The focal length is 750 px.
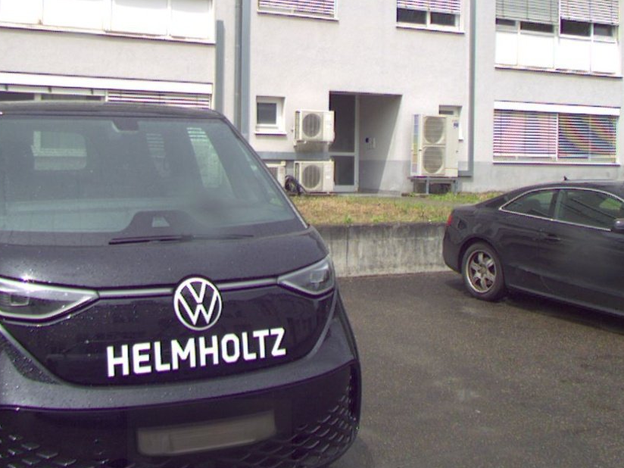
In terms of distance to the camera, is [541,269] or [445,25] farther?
[445,25]

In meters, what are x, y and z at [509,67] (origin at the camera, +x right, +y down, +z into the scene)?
(4.60, -3.83, 18.35)

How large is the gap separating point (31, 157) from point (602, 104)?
18.1 meters

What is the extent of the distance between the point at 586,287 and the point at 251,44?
9221 mm

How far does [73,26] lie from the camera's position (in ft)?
43.2

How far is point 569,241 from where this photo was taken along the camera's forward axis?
777 cm

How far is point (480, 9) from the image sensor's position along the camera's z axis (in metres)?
17.8

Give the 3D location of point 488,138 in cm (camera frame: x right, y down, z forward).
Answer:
(406, -218, 1819)

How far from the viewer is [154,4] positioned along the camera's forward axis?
13947 millimetres

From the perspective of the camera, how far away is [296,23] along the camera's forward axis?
15365 millimetres

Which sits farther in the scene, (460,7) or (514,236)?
(460,7)

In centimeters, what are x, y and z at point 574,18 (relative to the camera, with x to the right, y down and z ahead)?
(732, -590, 2199)

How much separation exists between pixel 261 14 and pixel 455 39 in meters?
4.96

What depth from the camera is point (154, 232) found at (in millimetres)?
3421

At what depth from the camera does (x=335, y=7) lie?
15.9 meters

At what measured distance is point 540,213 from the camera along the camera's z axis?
8.20 meters

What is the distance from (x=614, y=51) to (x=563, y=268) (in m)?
14.4

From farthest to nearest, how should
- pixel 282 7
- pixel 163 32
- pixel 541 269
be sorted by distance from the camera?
pixel 282 7 > pixel 163 32 > pixel 541 269

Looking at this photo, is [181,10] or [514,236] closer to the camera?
[514,236]

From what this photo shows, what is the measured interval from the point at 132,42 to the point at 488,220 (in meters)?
7.92

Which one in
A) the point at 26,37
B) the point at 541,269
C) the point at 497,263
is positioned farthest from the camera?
the point at 26,37

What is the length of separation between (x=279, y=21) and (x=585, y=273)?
933 cm

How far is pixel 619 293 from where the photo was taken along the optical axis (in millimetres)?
7291
